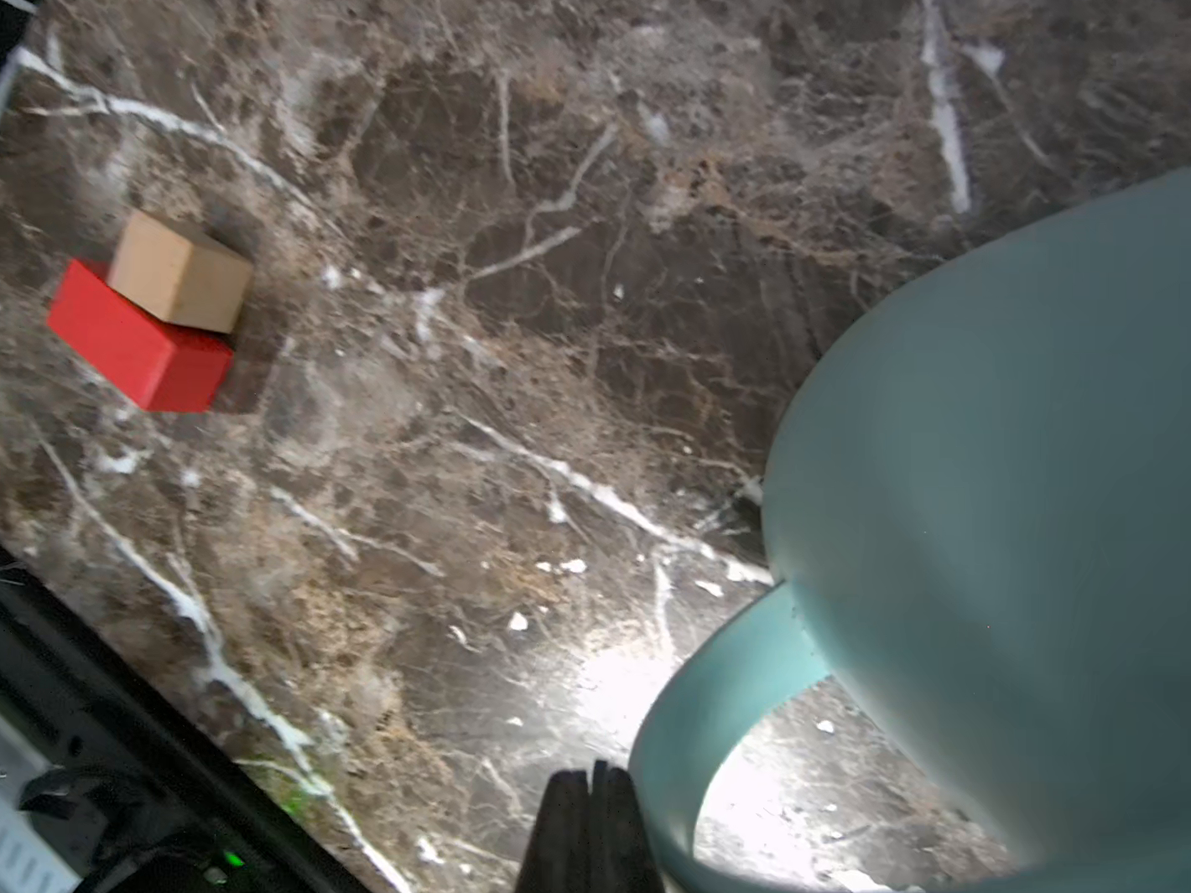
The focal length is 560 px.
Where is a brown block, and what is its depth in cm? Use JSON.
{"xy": [179, 273], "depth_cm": 20.4}
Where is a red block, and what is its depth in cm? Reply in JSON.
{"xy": [162, 360], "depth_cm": 21.1}
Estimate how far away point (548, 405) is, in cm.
20.6
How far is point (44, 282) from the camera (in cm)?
25.6
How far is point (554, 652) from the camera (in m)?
0.212
